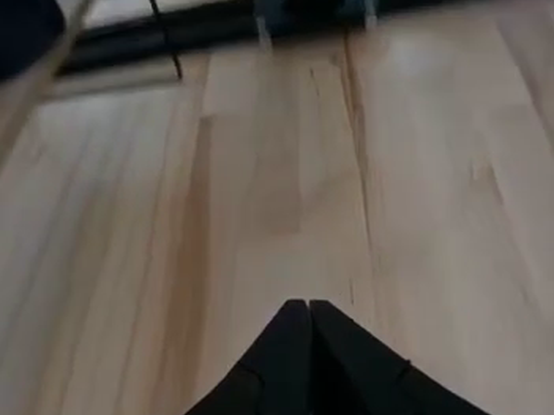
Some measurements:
The camera's distance to the spot at pixel [183, 245] is greater than its distance to the spot at pixel [231, 414] by 317 mm.
The camera's distance to the spot at pixel [130, 175] is greater than its distance to the spot at pixel [51, 49] by 137 mm.
The camera's distance to the spot at pixel [93, 180] is greater than its distance to the spot at pixel [539, 400] by 193 mm.
The spot at pixel [175, 27] sits 565 mm from the camera.
A straight line from the spot at pixel [539, 400] to the spot at pixel [175, 27] would be 490 mm long.
